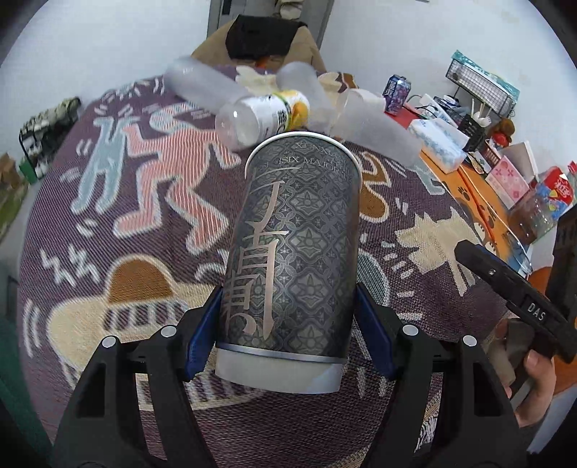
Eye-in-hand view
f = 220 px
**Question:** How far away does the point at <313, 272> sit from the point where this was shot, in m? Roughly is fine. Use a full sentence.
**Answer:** Along the camera's viewing axis, the point at <313, 272> is 0.10 m out.

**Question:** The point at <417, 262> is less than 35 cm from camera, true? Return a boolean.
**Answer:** true

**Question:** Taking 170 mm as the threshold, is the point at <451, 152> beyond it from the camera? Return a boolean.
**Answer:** true

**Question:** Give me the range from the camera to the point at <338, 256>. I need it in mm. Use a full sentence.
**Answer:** The point at <338, 256> sits 104 mm from the camera.

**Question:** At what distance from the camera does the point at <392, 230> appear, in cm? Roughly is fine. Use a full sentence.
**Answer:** The distance between the lens and the point at <392, 230> is 25 cm.

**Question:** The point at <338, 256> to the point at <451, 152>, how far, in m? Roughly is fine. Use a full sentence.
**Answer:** The actual distance between the point at <338, 256> and the point at <451, 152> is close to 0.45 m.

